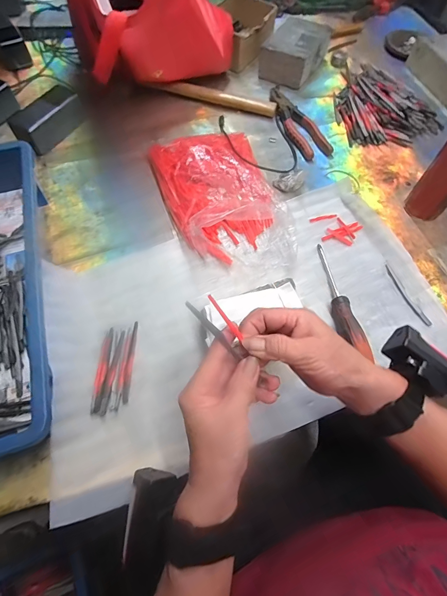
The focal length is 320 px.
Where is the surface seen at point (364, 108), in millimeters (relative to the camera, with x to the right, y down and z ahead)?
(274, -369, 623)

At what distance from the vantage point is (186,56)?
1.869ft

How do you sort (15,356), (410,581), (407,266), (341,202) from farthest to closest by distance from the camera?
1. (341,202)
2. (407,266)
3. (15,356)
4. (410,581)

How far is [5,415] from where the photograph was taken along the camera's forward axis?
0.368 m

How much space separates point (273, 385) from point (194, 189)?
13.19 inches

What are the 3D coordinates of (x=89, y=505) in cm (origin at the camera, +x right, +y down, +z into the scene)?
(-13.2, 20.4, 31.5)

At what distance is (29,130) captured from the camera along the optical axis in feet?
1.760

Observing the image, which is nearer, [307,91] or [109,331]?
[109,331]

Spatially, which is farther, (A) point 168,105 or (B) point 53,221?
(A) point 168,105

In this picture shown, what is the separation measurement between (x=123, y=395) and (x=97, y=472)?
8.3 centimetres

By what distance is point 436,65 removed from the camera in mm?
668

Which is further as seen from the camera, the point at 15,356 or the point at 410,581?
the point at 15,356

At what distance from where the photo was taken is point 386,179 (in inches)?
22.23

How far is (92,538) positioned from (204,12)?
2.962 feet

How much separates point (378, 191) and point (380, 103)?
0.689ft

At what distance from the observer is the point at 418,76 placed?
27.62 inches

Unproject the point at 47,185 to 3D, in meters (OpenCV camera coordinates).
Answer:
(-0.292, -0.186, 0.531)

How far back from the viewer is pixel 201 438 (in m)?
0.251

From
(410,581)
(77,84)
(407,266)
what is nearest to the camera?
(410,581)

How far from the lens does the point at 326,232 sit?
1.636 feet

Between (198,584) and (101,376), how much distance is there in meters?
0.235

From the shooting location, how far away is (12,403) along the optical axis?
37.8cm

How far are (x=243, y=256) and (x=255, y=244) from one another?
0.093ft
